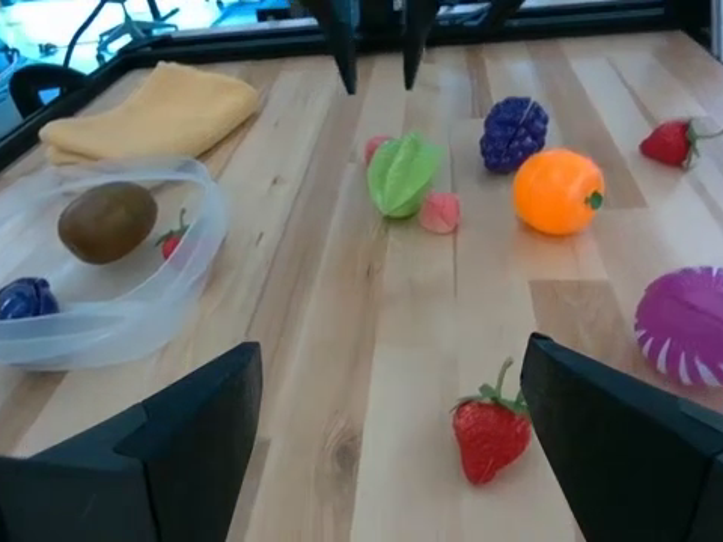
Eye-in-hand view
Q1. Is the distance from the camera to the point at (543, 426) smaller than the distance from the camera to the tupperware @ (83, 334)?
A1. Yes

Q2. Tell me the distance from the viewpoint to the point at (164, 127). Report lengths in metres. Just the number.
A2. 0.451

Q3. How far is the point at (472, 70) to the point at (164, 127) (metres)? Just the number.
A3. 0.343

